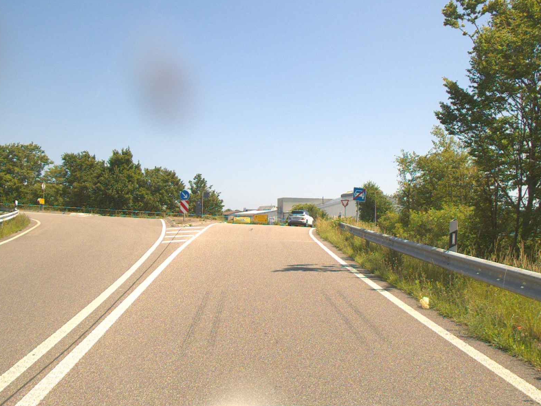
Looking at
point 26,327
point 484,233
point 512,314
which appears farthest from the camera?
point 484,233

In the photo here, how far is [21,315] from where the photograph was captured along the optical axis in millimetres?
7312

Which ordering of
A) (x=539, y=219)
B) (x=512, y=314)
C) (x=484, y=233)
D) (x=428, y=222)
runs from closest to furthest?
(x=512, y=314) → (x=539, y=219) → (x=484, y=233) → (x=428, y=222)

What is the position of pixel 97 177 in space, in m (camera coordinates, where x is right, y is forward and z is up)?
(-22.94, 73.24, 3.27)

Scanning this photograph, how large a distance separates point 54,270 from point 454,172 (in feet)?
78.5

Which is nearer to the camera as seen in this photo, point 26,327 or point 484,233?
point 26,327

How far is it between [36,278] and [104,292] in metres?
2.30

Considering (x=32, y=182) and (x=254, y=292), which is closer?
(x=254, y=292)

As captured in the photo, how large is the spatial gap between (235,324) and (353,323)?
1.49 metres

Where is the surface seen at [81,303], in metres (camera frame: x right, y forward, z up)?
(-2.81, 8.24, -1.43)

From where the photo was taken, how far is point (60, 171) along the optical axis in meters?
72.8

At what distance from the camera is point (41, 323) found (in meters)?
6.86

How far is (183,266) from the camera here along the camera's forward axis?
12.6m

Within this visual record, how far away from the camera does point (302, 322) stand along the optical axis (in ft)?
23.4

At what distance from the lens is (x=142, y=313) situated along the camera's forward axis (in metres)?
7.54

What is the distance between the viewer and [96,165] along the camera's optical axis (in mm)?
73822

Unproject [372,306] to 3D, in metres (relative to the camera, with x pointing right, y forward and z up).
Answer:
(1.49, 8.11, -1.44)

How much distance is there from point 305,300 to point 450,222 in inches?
672

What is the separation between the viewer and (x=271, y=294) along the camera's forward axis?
916 cm

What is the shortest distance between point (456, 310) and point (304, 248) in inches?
426

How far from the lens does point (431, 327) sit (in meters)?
6.86

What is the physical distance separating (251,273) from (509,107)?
40.8ft

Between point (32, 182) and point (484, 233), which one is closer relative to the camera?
point (484, 233)
